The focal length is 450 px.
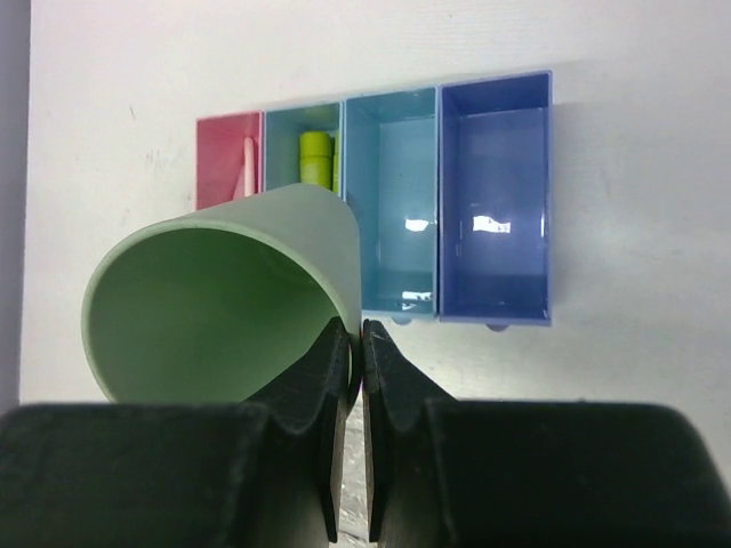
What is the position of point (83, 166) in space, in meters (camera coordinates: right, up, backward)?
(-0.353, 0.135, -0.562)

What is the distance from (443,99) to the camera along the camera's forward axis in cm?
31.4

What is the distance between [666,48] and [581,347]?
0.228 metres

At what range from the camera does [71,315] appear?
1.915 feet

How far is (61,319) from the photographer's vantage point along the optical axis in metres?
0.592

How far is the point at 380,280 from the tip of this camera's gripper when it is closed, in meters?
0.258

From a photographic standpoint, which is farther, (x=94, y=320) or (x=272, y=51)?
(x=272, y=51)

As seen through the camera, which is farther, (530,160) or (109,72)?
(109,72)

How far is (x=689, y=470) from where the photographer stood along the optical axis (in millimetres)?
30

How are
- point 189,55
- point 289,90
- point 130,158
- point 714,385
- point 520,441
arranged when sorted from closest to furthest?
point 520,441 → point 714,385 → point 289,90 → point 189,55 → point 130,158

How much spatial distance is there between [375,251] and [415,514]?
35.7 centimetres

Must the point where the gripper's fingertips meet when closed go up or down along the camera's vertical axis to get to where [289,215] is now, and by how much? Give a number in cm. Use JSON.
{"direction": "up", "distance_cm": 3.9}

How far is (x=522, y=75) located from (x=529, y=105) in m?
0.059

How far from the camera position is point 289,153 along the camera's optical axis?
40.1 centimetres

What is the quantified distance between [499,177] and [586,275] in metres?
0.103

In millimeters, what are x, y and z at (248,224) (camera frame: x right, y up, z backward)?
(-32, 13, -124)

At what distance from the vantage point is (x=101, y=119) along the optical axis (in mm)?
547

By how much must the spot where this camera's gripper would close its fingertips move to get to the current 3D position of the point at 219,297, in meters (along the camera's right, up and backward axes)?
(-0.059, 0.008, -0.046)

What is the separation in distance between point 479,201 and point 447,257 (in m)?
0.070

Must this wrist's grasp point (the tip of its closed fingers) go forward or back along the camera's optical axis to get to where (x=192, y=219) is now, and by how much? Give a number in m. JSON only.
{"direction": "back", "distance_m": 0.028}

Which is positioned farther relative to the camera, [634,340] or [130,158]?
[130,158]

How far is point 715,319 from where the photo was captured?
0.317 meters

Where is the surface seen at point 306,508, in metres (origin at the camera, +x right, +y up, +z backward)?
(-0.008, -0.031, -0.059)

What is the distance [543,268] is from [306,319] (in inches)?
8.69

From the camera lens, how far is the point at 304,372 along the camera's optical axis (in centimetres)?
9.5

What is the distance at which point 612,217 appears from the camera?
0.340 meters

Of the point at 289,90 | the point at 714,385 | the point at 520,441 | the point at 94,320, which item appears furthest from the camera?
the point at 289,90
